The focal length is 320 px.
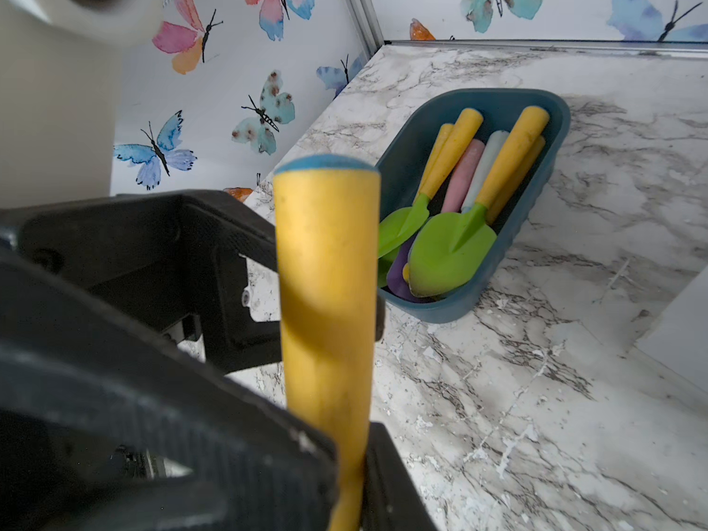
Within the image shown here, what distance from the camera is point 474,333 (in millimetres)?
311

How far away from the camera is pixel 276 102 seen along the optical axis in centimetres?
61.8

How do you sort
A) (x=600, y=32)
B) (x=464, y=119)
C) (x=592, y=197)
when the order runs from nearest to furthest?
(x=592, y=197)
(x=464, y=119)
(x=600, y=32)

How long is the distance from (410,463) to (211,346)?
23.8 cm

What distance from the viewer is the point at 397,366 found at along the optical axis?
324 millimetres

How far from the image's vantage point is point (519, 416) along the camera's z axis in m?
0.268

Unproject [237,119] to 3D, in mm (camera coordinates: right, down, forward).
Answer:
(-225, -261, 583)

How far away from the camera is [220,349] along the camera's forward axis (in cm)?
10.7

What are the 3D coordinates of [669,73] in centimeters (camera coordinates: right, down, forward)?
(31.7, -18.3, 35.9)

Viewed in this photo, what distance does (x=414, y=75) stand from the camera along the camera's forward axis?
1.780ft

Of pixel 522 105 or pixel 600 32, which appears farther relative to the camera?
pixel 600 32

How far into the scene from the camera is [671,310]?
25.1 cm

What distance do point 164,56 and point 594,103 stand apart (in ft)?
1.922

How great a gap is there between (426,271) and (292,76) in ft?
1.653

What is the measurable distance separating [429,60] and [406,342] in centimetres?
45.2

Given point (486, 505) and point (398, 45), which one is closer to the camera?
point (486, 505)

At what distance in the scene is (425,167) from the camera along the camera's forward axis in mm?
411

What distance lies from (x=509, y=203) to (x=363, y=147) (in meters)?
0.245

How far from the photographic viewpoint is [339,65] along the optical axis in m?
0.663

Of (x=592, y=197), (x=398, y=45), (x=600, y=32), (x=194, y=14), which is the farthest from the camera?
(x=398, y=45)

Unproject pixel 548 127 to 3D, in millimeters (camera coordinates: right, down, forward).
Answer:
(186, -124, 329)

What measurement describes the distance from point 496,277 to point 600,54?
29.5cm

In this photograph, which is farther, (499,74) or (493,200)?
(499,74)
